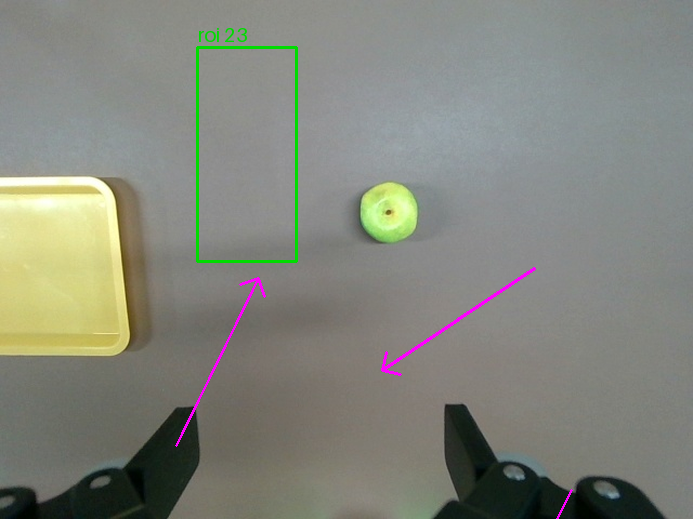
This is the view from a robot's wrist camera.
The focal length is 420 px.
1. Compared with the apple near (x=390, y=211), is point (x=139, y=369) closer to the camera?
No
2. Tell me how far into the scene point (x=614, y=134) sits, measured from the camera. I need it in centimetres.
About 55.3 cm
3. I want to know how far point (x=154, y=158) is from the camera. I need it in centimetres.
About 59.2 cm
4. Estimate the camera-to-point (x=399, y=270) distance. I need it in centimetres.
About 60.5 cm
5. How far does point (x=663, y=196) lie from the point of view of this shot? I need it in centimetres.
About 56.5 cm
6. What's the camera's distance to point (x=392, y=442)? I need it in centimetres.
About 65.9 cm
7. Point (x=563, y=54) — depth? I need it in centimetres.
About 53.8 cm
